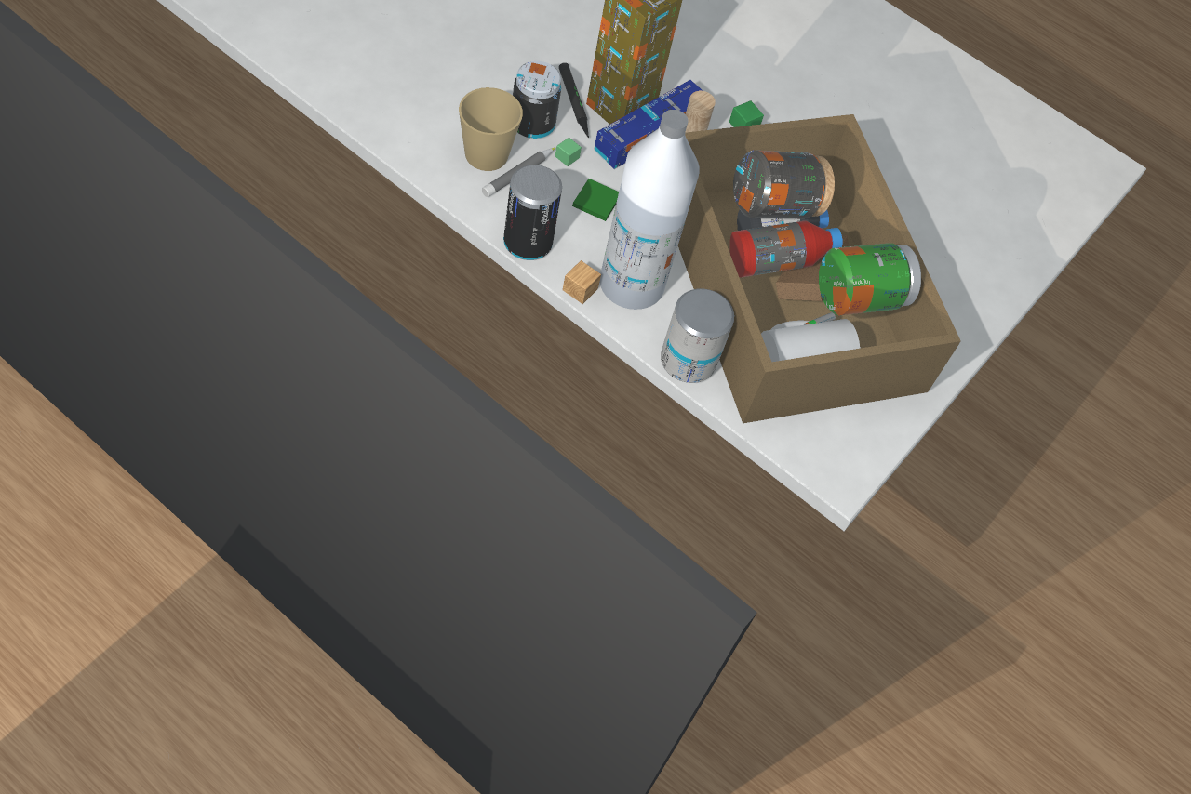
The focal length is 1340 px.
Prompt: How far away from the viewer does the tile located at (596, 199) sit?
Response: Its depth is about 1.8 metres.

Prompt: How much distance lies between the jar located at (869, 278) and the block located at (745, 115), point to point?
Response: Around 0.4 metres, point to point.

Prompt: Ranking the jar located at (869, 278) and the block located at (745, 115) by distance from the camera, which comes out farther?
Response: The more distant is the block.

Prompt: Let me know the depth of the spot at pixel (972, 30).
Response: About 3.2 metres.

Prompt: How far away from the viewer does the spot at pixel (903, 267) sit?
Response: I'd estimate 1.7 metres.

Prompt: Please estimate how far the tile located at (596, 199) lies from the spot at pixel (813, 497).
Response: My estimate is 0.5 metres.

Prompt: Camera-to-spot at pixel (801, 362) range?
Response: Maybe 1.6 metres.

